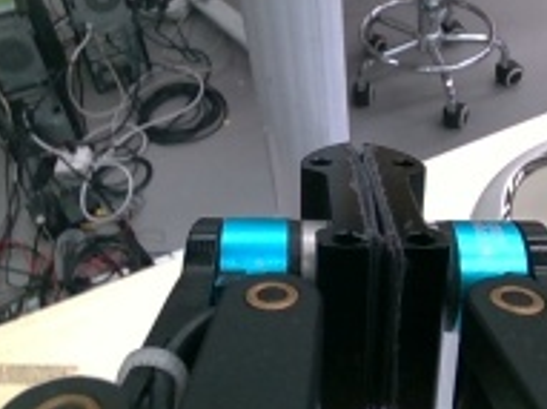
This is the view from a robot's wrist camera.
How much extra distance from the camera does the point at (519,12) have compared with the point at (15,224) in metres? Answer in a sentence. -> It's 0.35 m farther away.
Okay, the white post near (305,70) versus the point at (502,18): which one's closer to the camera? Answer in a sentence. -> The white post near (305,70) is closest.
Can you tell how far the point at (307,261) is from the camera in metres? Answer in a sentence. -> That's 0.09 m.
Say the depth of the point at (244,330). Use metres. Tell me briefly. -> Roughly 0.07 m from the viewpoint.
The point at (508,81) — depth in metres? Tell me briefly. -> 1.50 m.
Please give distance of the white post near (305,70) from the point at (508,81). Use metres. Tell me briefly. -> roughly 1.52 m
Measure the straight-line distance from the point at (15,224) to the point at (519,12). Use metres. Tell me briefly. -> About 1.44 m.
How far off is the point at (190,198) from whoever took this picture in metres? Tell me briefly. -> Depth: 1.40 m.
